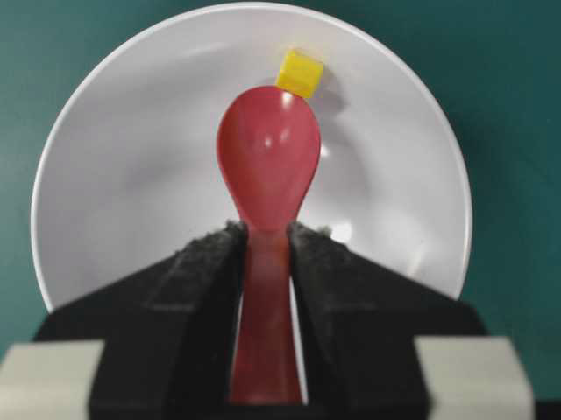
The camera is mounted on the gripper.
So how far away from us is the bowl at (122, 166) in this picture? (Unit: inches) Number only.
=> 9.5
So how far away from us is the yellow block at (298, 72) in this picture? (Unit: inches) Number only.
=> 9.1
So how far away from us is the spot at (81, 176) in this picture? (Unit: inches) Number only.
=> 8.8
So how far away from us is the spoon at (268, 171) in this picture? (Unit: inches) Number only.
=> 7.1
